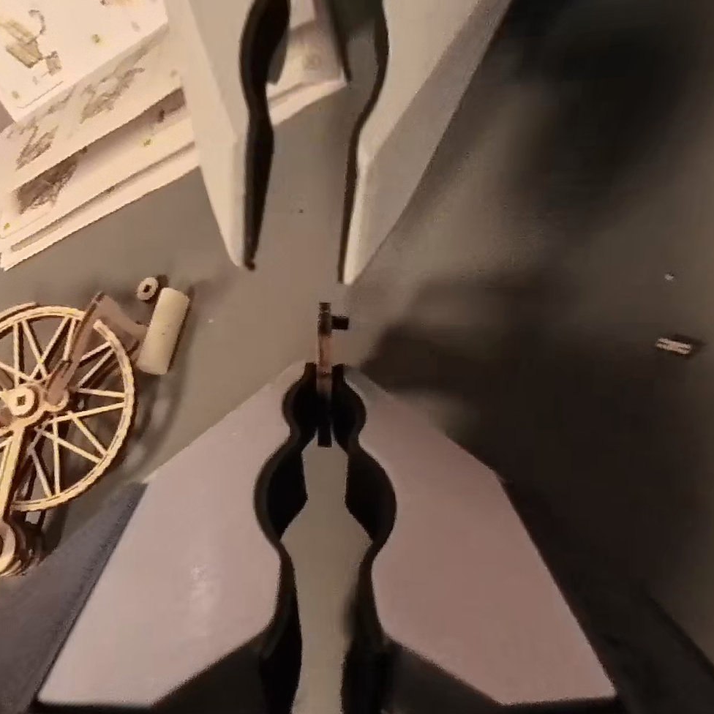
Which of the point at (25, 622) and the point at (637, 351) is the camera farther from?
Answer:
The point at (637, 351)
Which is at a greater distance from the camera, the point at (62, 395) or the point at (625, 554)?
Answer:
The point at (62, 395)
Check whether the distance from the camera to the point at (554, 167) is below 300 mm.
Answer:
Yes
how about the point at (551, 140), is it farther than 220 mm from the camera
Answer:
No
Depth of the point at (668, 135) from the viewer?
Answer:
156 mm
Tell me the distance between the point at (551, 140) and the point at (25, 622).
Answer:
164 mm
